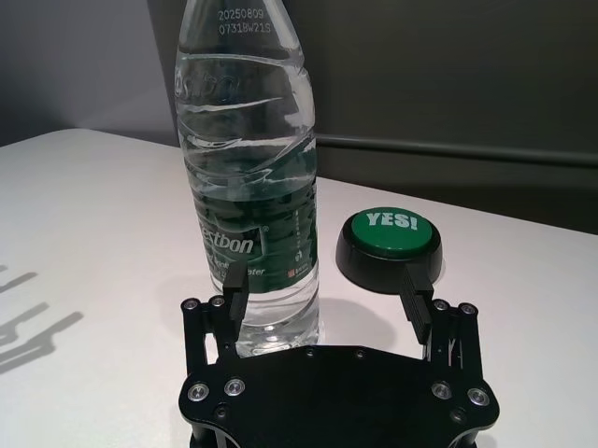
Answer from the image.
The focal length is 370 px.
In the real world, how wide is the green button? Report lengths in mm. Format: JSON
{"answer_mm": 61}
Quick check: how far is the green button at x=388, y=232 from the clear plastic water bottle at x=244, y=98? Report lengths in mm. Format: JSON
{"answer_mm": 177}
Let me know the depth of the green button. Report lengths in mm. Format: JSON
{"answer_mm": 285}
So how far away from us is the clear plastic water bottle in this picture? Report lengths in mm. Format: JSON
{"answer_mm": 142}
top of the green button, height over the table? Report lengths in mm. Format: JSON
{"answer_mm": 39}
